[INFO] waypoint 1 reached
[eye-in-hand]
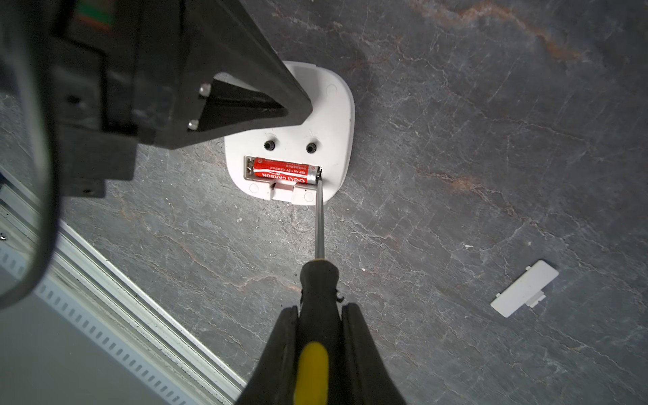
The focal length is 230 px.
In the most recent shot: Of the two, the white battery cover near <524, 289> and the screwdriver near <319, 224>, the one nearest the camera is the screwdriver.
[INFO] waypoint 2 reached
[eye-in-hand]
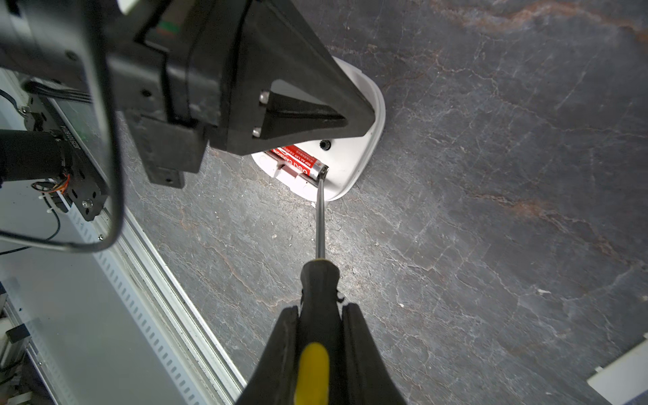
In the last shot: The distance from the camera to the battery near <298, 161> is 172 millimeters.
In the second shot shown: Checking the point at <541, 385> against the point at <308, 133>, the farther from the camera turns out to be the point at <541, 385>.
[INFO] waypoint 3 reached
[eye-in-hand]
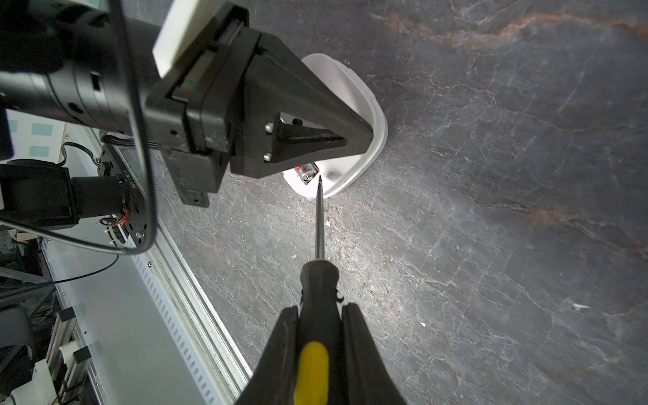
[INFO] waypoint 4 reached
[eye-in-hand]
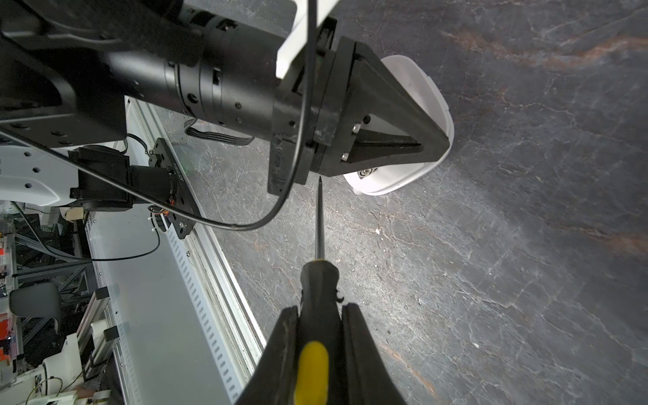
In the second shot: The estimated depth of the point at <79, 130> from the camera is 331 millimeters.
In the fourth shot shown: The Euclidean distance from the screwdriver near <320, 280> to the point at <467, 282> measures 152 millimeters.
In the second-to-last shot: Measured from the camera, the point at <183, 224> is 335 millimeters away.
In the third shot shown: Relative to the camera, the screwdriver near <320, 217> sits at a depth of 140 millimeters.
